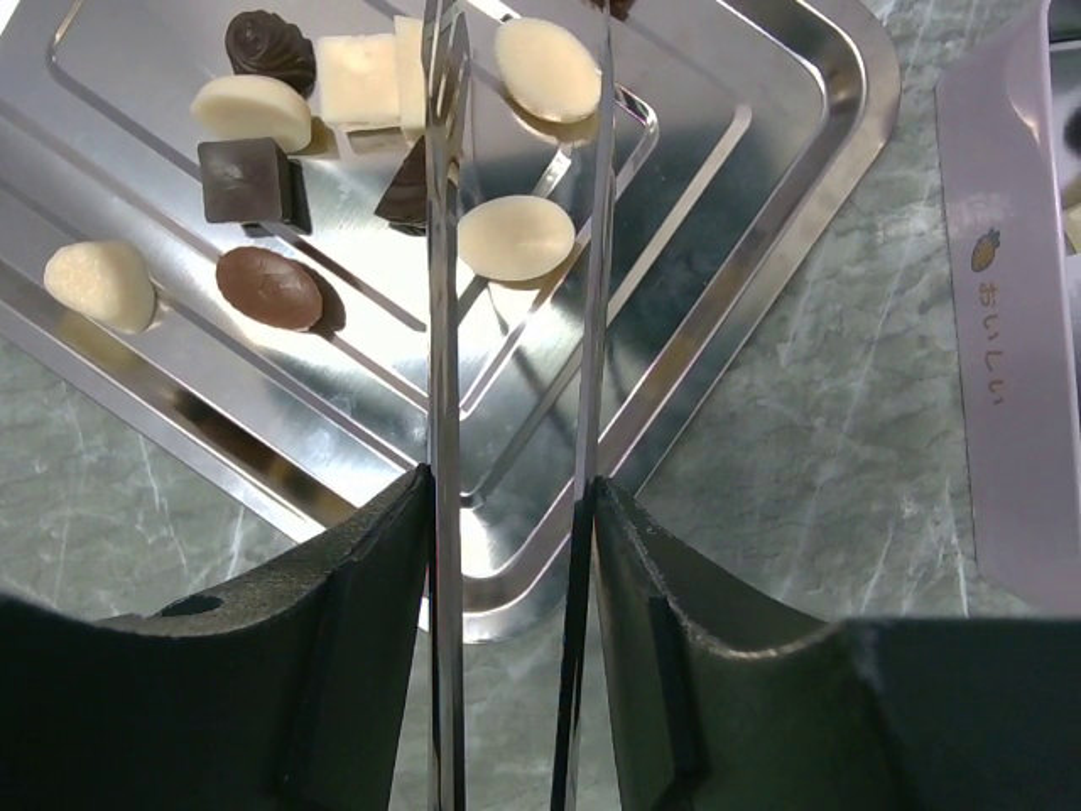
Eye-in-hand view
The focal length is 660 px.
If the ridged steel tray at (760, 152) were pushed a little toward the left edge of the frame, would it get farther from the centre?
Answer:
no
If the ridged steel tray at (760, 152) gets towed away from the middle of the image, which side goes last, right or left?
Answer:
left
